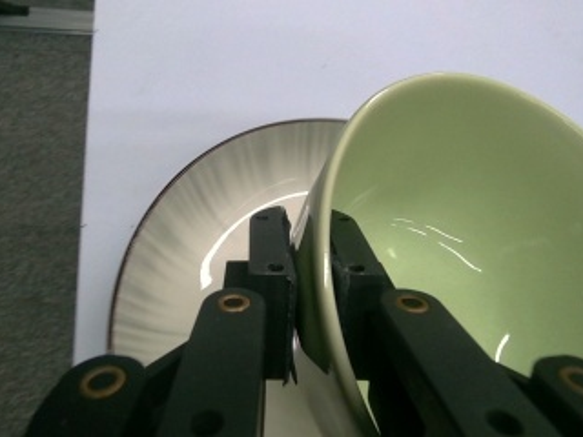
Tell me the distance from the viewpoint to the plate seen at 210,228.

~16.3 centimeters.

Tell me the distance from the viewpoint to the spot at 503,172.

~12.1 centimeters.

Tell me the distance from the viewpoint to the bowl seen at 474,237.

~13.5 centimeters.

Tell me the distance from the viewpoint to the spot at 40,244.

~74.8 centimeters.

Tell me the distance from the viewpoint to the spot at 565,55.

~32.5 centimeters.

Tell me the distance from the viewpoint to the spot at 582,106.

~29.5 centimeters.

